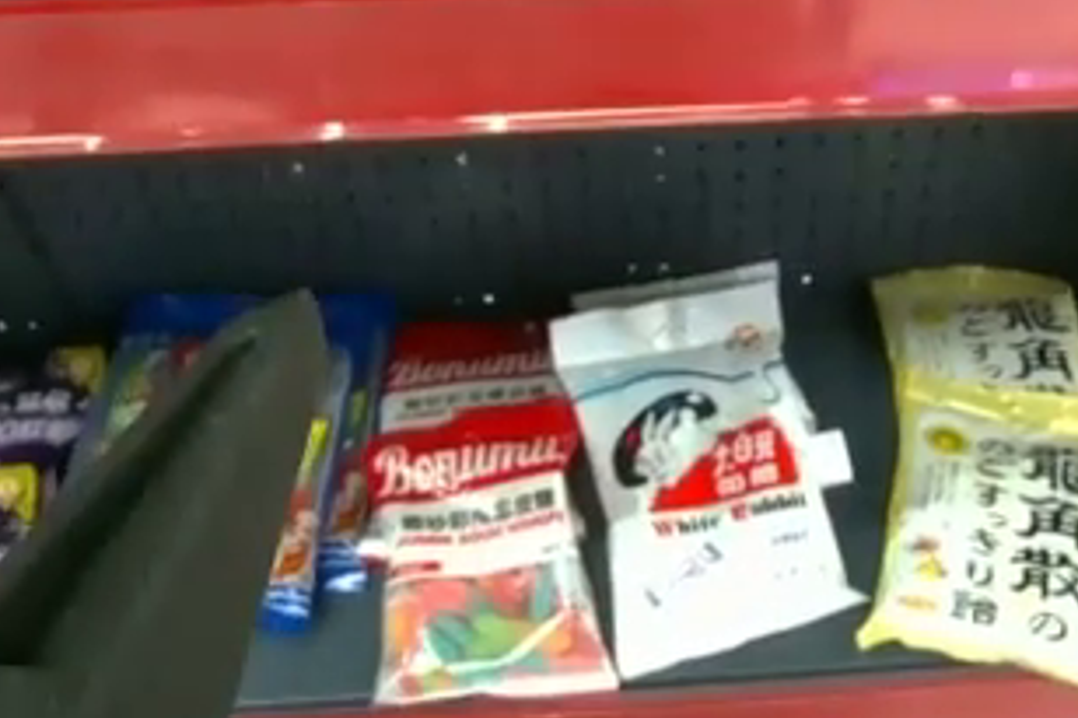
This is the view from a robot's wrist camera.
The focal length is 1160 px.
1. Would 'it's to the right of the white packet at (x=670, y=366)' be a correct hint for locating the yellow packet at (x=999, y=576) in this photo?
Yes.
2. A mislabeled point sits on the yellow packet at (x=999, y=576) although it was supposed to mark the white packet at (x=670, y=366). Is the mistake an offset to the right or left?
Right.
